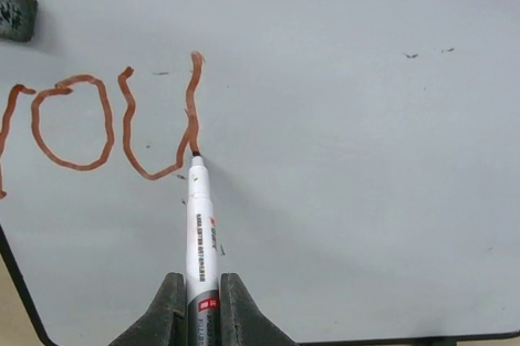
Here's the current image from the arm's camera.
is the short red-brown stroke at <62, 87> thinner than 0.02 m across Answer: nope
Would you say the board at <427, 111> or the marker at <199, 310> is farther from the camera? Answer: board
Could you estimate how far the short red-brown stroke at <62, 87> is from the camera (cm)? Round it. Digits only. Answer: 18
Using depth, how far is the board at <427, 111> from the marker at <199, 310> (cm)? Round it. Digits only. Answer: 13
